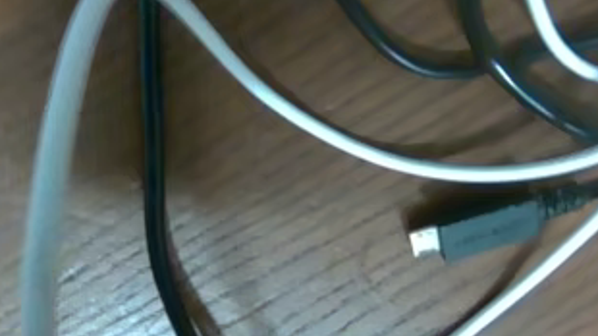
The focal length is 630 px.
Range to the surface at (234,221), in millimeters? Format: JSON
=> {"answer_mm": 137}
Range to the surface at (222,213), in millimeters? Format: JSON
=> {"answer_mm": 136}
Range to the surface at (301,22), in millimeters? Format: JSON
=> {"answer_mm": 132}
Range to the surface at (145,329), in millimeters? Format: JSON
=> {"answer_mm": 138}
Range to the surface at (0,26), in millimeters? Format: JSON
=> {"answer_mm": 124}
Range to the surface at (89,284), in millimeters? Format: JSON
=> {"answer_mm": 134}
